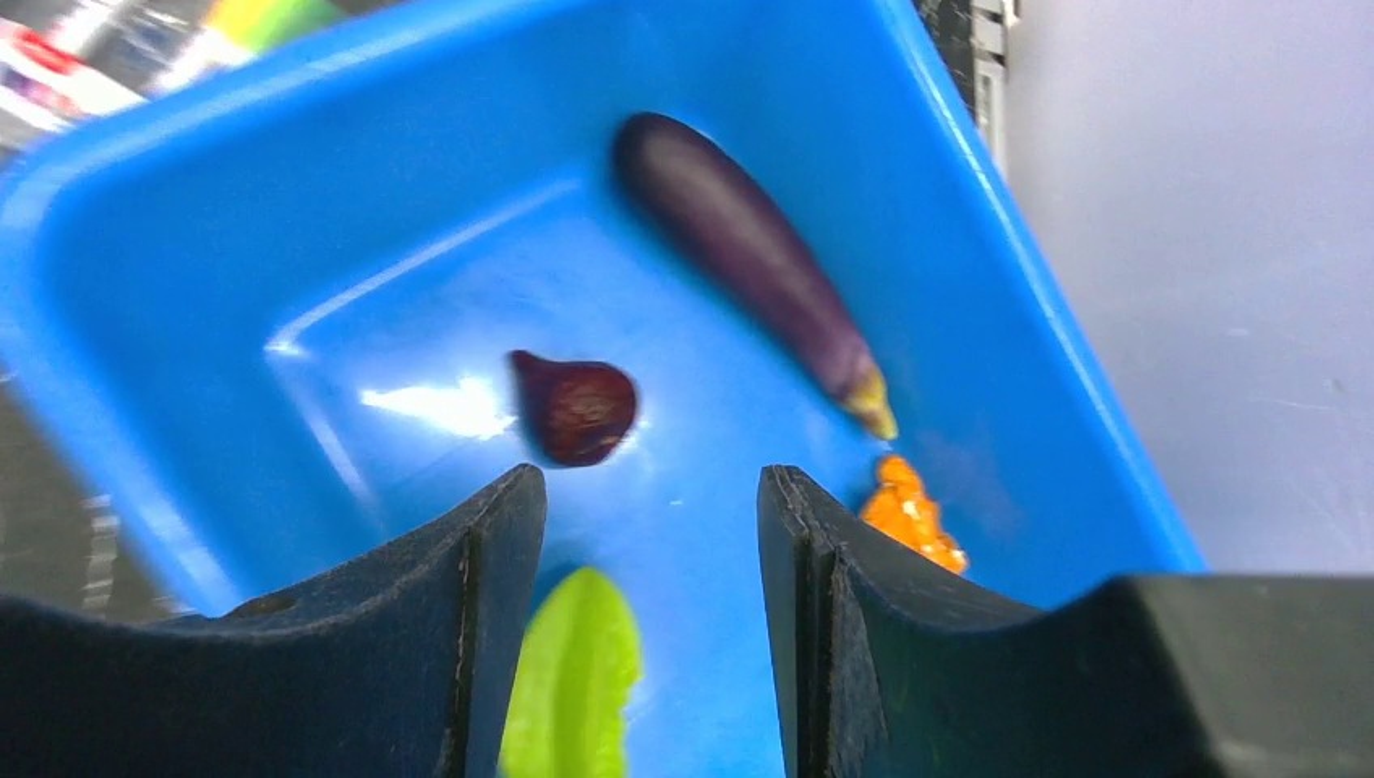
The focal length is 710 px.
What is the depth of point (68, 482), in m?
0.268
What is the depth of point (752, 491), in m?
0.362
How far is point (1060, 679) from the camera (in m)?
0.040
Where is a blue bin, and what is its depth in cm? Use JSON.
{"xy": [294, 242], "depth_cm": 25.8}
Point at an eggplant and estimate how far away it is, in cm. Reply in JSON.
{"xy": [694, 190], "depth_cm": 31.2}
